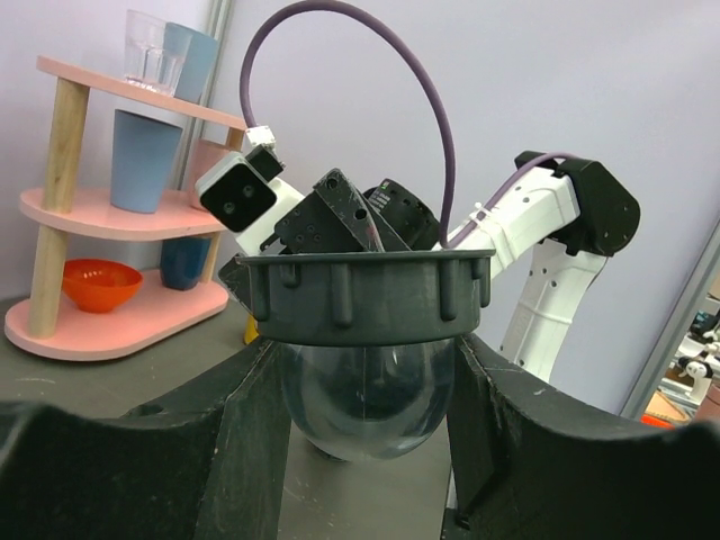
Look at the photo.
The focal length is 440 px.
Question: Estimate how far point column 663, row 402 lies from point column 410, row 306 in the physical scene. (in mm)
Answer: approx. 1312mm

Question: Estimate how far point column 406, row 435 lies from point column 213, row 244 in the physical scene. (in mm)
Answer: approx. 810mm

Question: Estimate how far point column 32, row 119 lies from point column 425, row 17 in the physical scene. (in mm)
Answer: approx. 661mm

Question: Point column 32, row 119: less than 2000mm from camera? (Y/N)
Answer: Y

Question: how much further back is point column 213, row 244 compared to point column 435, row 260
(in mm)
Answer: approx. 751mm

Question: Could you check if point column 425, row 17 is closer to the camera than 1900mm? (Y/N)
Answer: Y

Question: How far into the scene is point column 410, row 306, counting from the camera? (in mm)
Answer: approx. 102mm

